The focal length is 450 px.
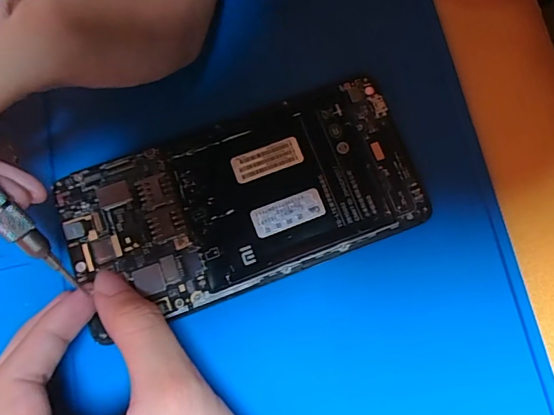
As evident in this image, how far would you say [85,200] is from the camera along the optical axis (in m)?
0.192

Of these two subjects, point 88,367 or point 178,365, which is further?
point 88,367

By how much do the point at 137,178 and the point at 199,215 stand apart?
3.0 centimetres

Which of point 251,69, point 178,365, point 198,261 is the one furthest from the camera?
point 251,69

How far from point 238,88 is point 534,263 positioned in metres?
0.153

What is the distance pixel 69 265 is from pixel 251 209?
76mm

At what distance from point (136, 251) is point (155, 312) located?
0.037m

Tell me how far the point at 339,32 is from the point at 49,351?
0.599 feet

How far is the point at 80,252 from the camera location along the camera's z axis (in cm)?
18.7

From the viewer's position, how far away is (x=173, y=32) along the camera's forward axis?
0.161 m

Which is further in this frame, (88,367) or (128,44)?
(88,367)

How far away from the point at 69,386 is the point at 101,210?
0.229 ft

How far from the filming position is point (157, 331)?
0.153 m

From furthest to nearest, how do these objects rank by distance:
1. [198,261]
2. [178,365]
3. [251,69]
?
[251,69] > [198,261] > [178,365]

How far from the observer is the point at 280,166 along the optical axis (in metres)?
0.195

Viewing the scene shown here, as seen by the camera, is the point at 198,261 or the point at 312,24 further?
the point at 312,24

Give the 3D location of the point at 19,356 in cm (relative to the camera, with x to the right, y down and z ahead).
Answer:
(-8.4, 4.9, 15.2)

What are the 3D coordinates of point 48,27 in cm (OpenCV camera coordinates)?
(-6.4, -5.1, 13.1)

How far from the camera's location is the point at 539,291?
0.601ft

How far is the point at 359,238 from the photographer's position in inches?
7.31

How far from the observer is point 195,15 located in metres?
0.172

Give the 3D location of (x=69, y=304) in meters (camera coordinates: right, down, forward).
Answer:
(-0.074, 0.035, 0.165)

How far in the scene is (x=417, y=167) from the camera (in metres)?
0.193
